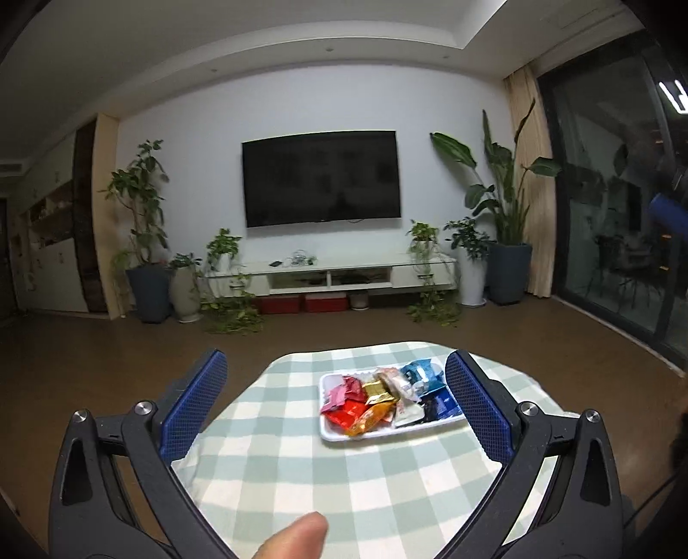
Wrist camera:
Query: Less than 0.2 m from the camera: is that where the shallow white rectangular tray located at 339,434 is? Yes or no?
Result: no
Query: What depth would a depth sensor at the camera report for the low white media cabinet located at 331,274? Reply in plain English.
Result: About 2.46 m.
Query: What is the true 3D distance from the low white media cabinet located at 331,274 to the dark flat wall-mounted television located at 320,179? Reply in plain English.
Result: Roughly 0.91 m in a straight line.
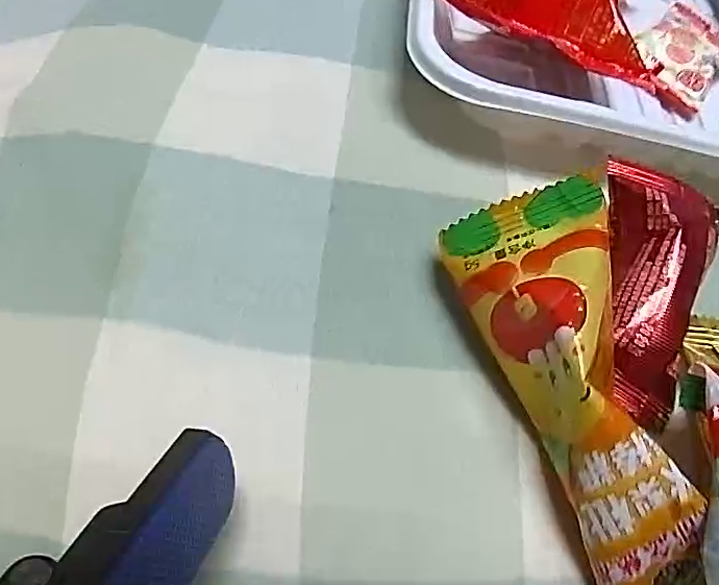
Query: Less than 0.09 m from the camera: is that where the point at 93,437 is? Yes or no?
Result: no
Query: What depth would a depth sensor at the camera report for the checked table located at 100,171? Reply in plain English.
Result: About 0.19 m.
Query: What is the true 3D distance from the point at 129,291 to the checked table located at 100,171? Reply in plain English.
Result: Roughly 0.04 m in a straight line.
